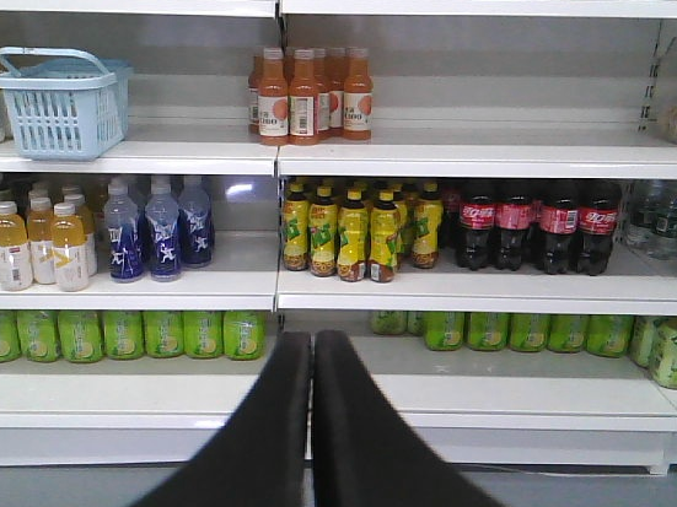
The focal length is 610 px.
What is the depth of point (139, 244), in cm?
119.3
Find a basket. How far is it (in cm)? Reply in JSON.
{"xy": [59, 102], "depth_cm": 99.7}
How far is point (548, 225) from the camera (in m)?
1.219
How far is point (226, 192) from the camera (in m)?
1.441
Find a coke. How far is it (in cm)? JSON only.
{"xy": [514, 224], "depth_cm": 122.3}
